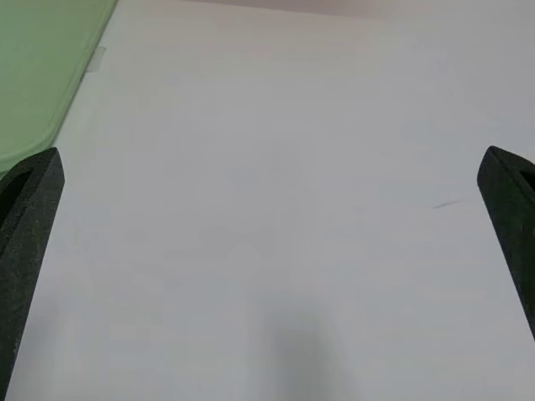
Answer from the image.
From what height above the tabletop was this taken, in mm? Around 183 millimeters.
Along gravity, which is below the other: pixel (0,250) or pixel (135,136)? Pixel (135,136).
